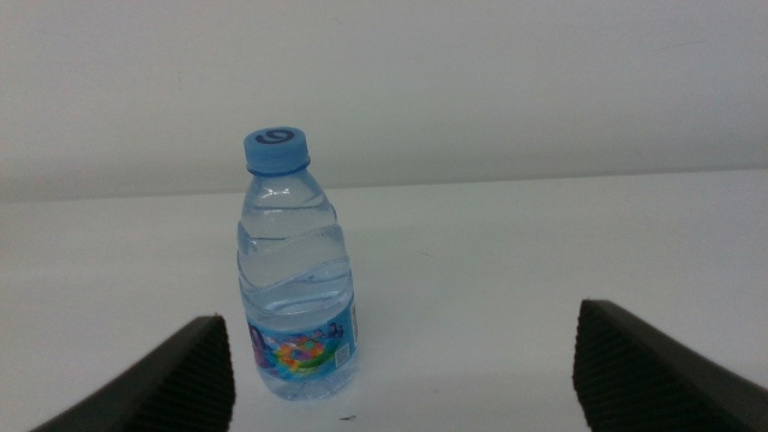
Lining my fingers up with the bottle at x=297, y=293 takes a sideways move of 5.3 cm left.
From the lens, the bottle at x=297, y=293 is about 29.2 cm away.
